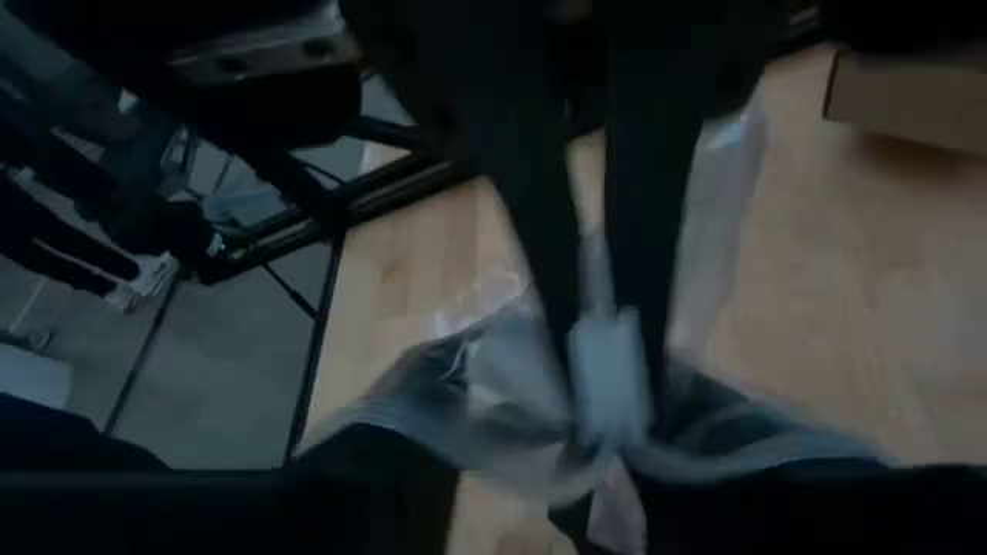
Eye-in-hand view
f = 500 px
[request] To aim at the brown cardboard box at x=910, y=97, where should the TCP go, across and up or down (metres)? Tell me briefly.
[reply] Shift it 0.259 meters right and 0.053 meters up.
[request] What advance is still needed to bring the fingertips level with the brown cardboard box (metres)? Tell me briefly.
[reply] The brown cardboard box: 0.249 meters.
